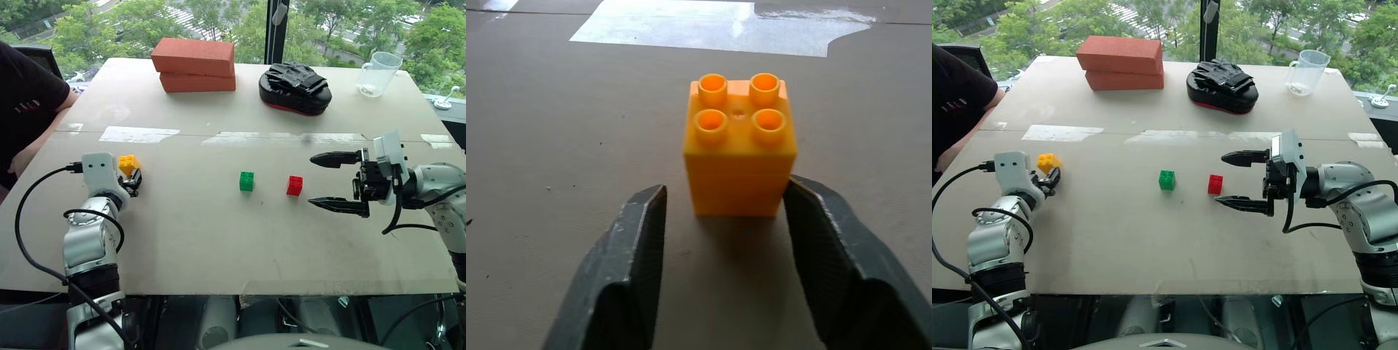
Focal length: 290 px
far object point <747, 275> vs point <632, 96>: point <632, 96>
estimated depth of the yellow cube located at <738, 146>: 8.3 centimeters
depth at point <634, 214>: 7.5 centimeters
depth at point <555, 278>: 9.7 centimeters
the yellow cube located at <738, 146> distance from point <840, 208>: 3.1 centimeters
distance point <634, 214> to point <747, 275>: 4.4 centimeters
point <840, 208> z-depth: 7.2 centimeters
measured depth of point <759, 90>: 8.7 centimeters
